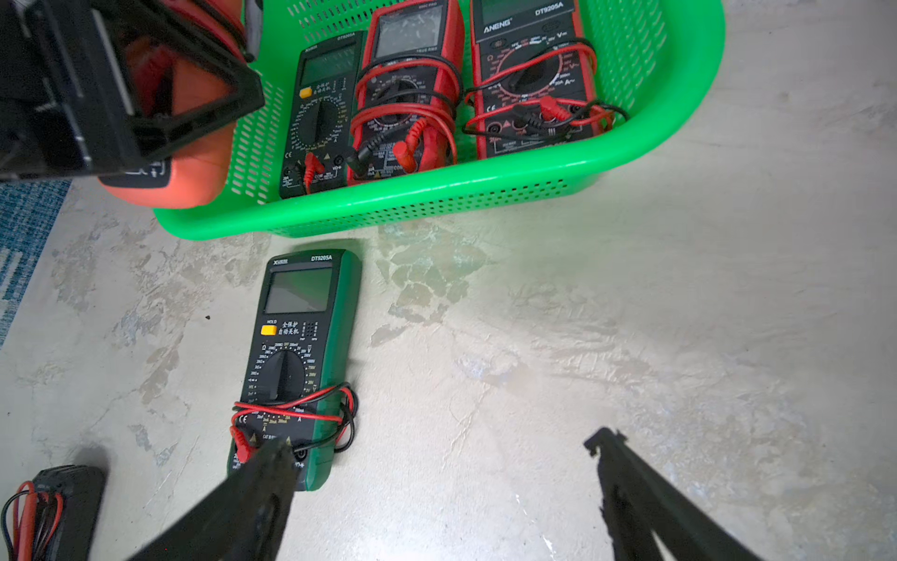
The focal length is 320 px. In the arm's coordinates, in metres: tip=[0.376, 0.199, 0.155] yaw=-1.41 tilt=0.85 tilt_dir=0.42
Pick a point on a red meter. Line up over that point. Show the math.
Red meter: pixel (409, 86)
Going straight down, the gripper lands at: (500, 426)
Gap right in the image: about -0.050 m
Gap up in the image: about 0.231 m
Image right, in the arm's axes = (cos(yaw), sin(yaw)) = (cos(-1.41), sin(-1.41)) = (0.160, -0.987)
Image up, in the arm's axes = (-sin(yaw), cos(yaw)) = (0.987, 0.160)
Move = gap right * image right + gap up * image up = -0.050 * (0.160, -0.987) + 0.231 * (0.987, 0.160) = (0.220, 0.086) m
Target = tip + move = (0.376, 0.199) + (0.220, 0.086) = (0.596, 0.285) m
Length of the move = sqrt(0.220^2 + 0.086^2) = 0.236 m
Lined up already (within 0.02 m)? 0.236 >= 0.02, so no
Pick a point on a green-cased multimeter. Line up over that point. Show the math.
Green-cased multimeter: pixel (313, 281)
Going straight down, the gripper lands at: (500, 426)
Gap right in the image: about -0.148 m
Gap up in the image: about 0.104 m
Image right, in the arm's axes = (cos(yaw), sin(yaw)) = (cos(-1.41), sin(-1.41)) = (0.160, -0.987)
Image up, in the arm's axes = (-sin(yaw), cos(yaw)) = (0.987, 0.160)
Move = gap right * image right + gap up * image up = -0.148 * (0.160, -0.987) + 0.104 * (0.987, 0.160) = (0.079, 0.163) m
Target = tip + move = (0.376, 0.199) + (0.079, 0.163) = (0.455, 0.362) m
Length of the move = sqrt(0.079^2 + 0.163^2) = 0.181 m
Lined up already (within 0.02 m)? 0.181 >= 0.02, so no
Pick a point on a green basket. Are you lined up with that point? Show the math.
Green basket: pixel (658, 41)
Going straight down, the gripper lands at: (500, 426)
Gap right in the image: about 0.108 m
Gap up in the image: about 0.188 m
Image right, in the arm's axes = (cos(yaw), sin(yaw)) = (cos(-1.41), sin(-1.41)) = (0.160, -0.987)
Image up, in the arm's axes = (-sin(yaw), cos(yaw)) = (0.987, 0.160)
Move = gap right * image right + gap up * image up = 0.108 * (0.160, -0.987) + 0.188 * (0.987, 0.160) = (0.203, -0.077) m
Target = tip + move = (0.376, 0.199) + (0.203, -0.077) = (0.579, 0.122) m
Length of the move = sqrt(0.203^2 + (-0.077)^2) = 0.217 m
Lined up (within 0.02 m)? 0.217 >= 0.02, so no
